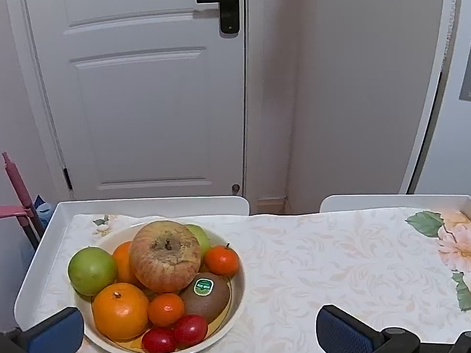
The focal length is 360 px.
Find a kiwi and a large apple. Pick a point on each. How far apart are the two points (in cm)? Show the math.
Kiwi: at (205, 298), depth ≈ 36.4 cm
Large apple: at (164, 254), depth ≈ 34.1 cm
Gap across the image ≈ 6.0 cm
Depth gap = 36.4 - 34.1 = 2.3 cm
Distance = √(gap across the image² + depth gap²) = √(6.0² + 2.3²) = 6.4 cm
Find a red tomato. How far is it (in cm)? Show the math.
Position in the image: (192, 328)
Edges: (174, 335), (207, 324)
Size in pixels = √((207 - 174)² + (335 - 324)²) = 35 px
True size ≈ 3.4 cm
Depth = focal length · true size / size in pixels = 360 · 3.4 / 35 = 35.0 cm
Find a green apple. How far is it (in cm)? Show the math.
Position in the image: (92, 269)
Edges: (71, 284), (111, 255)
Size in pixels = √((111 - 71)² + (284 - 255)²) = 49 px
True size ≈ 5.3 cm
Depth = focal length · true size / size in pixels = 360 · 5.3 / 49 = 38.9 cm
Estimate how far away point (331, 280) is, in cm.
42.3
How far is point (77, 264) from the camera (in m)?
0.366
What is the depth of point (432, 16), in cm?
37.9
